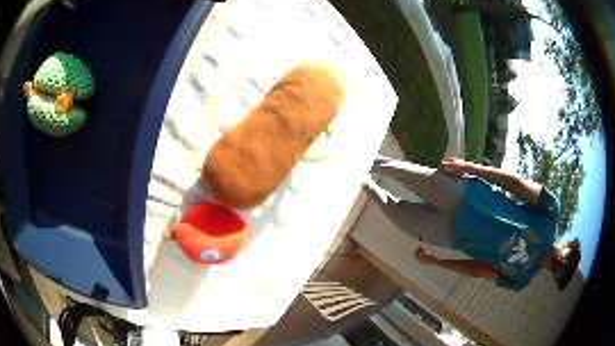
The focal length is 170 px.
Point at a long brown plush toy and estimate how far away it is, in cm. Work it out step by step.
Location: (274, 135)
Endpoints: (252, 111), (300, 160)
Span in pixels = √((300 − 252)² + (160 − 111)²) = 69 px
True span ≈ 7.1 cm
Distance = focal length × true span / span in pixels = 170 × 7.1 / 69 = 17.5 cm
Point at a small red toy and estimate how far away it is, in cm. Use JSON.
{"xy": [212, 231], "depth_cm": 17.7}
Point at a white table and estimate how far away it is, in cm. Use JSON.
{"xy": [308, 233], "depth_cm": 33.3}
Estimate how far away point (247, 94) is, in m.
0.21
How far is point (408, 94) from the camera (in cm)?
162.1
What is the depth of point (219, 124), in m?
0.20
